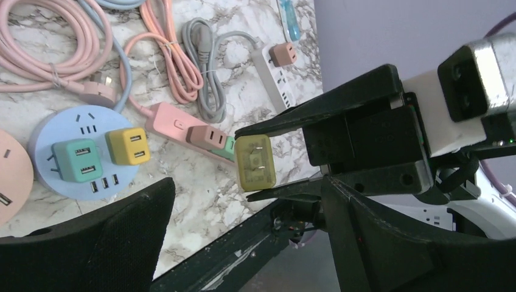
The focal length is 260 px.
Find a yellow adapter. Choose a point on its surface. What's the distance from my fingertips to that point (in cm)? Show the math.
Where the fingertips would meet: pixel (247, 182), depth ≈ 14.9 cm
Yellow adapter: pixel (129, 152), depth ≈ 28.2 cm
Forward = object depth - fingertip depth = 28.2 - 14.9 = 13.3 cm
Right of the fingertips ≈ -13.3 cm
Down from the fingertips ≈ -1.5 cm
Straight-line distance = √(forward² + right² + down²) = √(13.3² + (-13.3)² + (-1.5)²) = 18.9 cm
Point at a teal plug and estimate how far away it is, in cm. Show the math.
Position in the image: (76, 154)
Edge pixels: (72, 140), (82, 182)
Apparent span = √((82 - 72)² + (182 - 140)²) = 43 px
Physical span ≈ 4.0 cm
Depth = focal length · physical span / apparent span = 260 · 4.0 / 43 = 24.2 cm
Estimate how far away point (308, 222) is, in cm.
64.7
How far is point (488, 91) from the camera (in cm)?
14.1
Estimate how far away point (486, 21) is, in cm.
60.4
